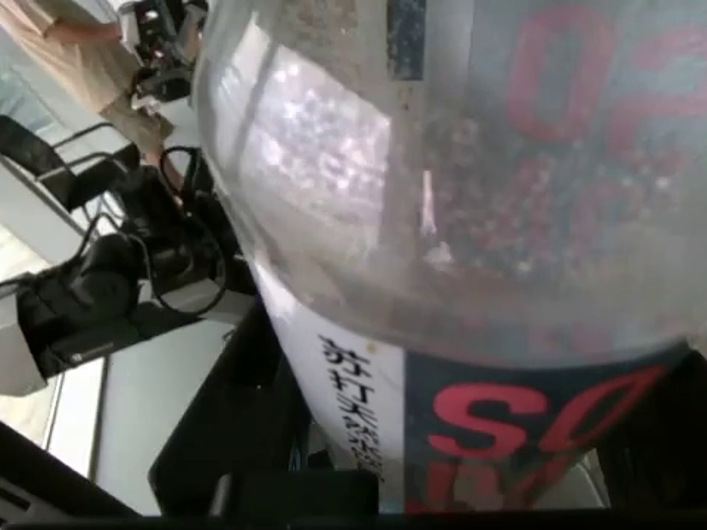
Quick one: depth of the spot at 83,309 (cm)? about 51.7 centimeters
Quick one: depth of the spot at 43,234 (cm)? about 182.8 centimeters
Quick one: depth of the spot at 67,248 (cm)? about 185.9 centimeters
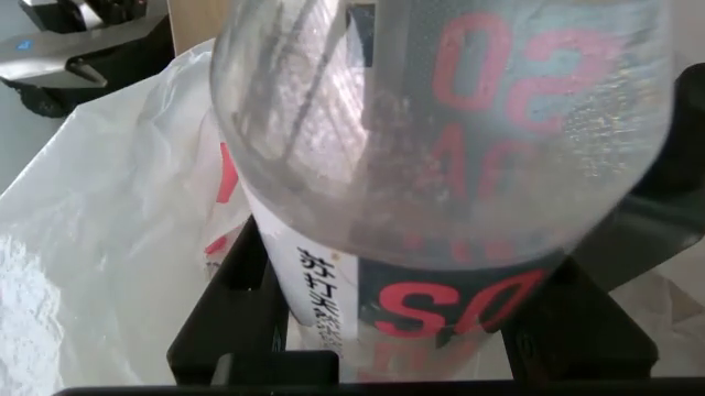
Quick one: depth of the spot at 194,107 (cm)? about 13.2 centimeters
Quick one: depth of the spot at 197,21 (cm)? about 38.9 centimeters
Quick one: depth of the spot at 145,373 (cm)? about 15.8 centimeters
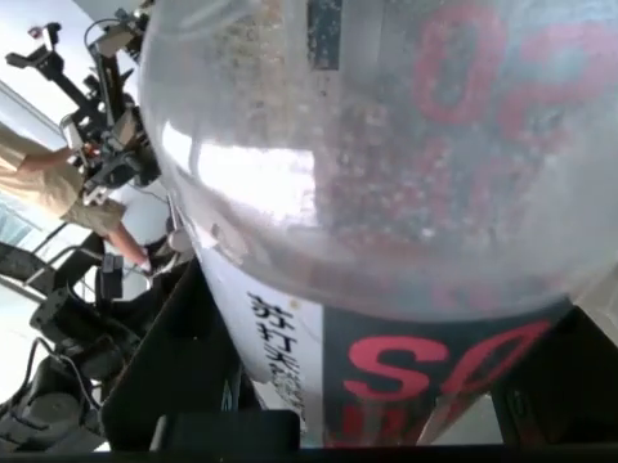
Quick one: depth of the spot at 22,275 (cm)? about 170.5 centimeters
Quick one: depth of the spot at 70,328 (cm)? about 44.6 centimeters
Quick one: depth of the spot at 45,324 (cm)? about 43.4 centimeters
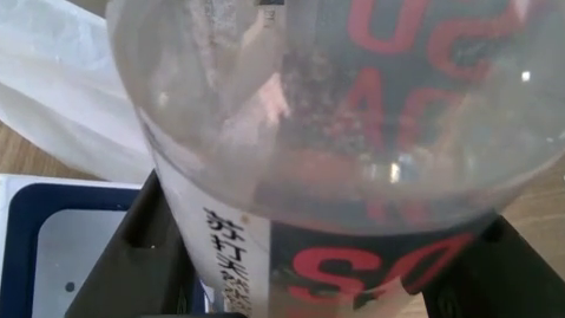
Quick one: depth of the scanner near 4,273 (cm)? about 14.2 centimeters
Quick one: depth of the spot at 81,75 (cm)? about 14.9 centimeters
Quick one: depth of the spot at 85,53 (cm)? about 14.5 centimeters
